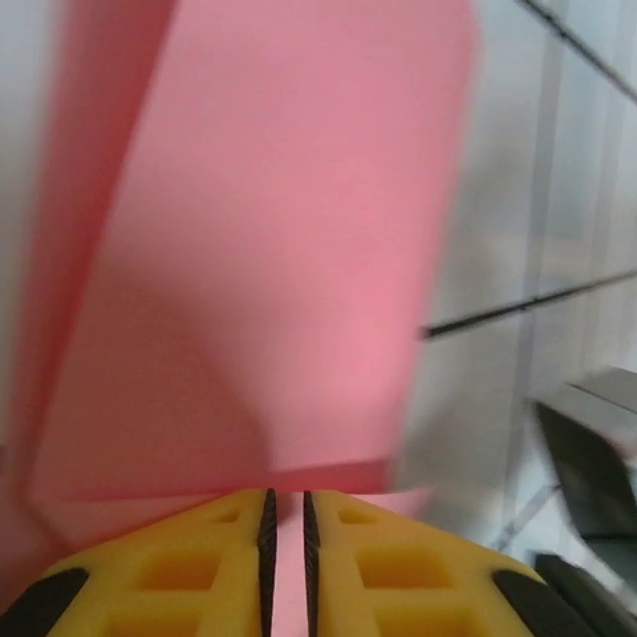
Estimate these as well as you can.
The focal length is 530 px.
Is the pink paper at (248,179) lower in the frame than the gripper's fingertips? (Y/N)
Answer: N
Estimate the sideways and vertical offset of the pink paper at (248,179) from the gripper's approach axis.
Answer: 0.7 centimeters left, then 5.4 centimeters up
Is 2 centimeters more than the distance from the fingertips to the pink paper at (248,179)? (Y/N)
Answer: N
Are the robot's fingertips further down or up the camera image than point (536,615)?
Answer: up
